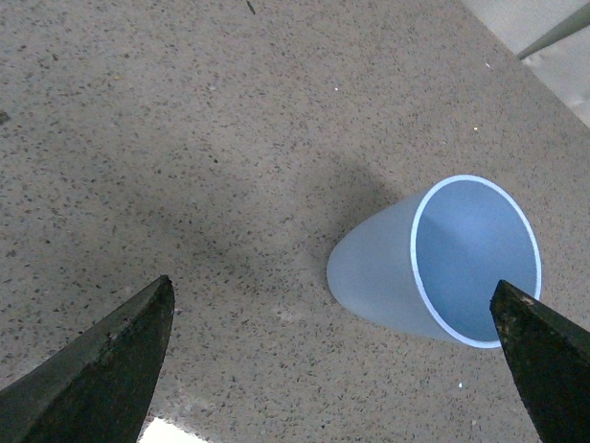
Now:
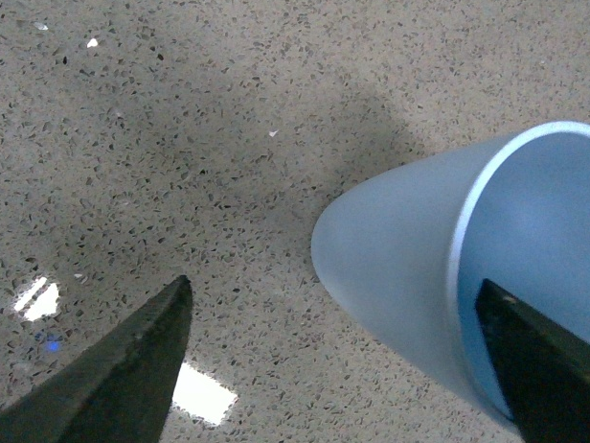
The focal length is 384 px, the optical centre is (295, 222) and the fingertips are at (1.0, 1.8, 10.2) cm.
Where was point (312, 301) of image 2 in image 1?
[333, 317]
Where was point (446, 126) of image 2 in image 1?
[412, 182]
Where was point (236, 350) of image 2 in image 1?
[283, 356]
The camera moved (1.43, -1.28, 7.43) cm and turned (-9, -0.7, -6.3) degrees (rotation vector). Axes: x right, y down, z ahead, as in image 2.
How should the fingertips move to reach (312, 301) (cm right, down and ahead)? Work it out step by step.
In image 1: (333, 317)
Lens distortion: small
Without the rotation = (333, 317) rotated by (9, 0.7, 6.3) degrees = (330, 259)
Shift in y = 259 − 301 = -42 px
Pixels from centre = 259 − 222 = 37 px
Depth = (focal length × move down − pixels from centre × move ahead) / shift = (384 × (-1.28) − 37 × 7.43) / (-42) = (-491.52 − 274.91) / (-42) = -766.43 / (-42) = 18.2 cm
Right of the camera = (x − centre x) × depth / focal length = (312 − 295) × 18.2 / 384 = 0.8 cm
Down from the camera = (y − centre y) × depth / focal length = (301 − 222) × 18.2 / 384 = 3.7 cm
From the fingertips = (right, down, depth) − fingertips = (0.8, 3.7, 18.2) − (1.0, 1.8, 10.2) = (-0.2, 1.9, 8.0) cm
Between the fingers? no
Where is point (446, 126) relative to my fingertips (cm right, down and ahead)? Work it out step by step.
In image 1: (412, 182)
Lens distortion: small, but the point shifts too little to triangulate reliably
Depth ≈ 21.4 cm
Right of the camera = (x − centre x) × depth / focal length = (446 − 295) × 21.4 / 384 = 8.4 cm
Down from the camera = (y − centre y) × depth / focal length = (126 − 222) × 21.4 / 384 = -5.3 cm
From the fingertips = (right, down, depth) − fingertips = (8.4, -5.3, 21.4) − (1.0, 1.8, 10.2) = (7.4, -7.1, 11.2) cm
Between the fingers? no
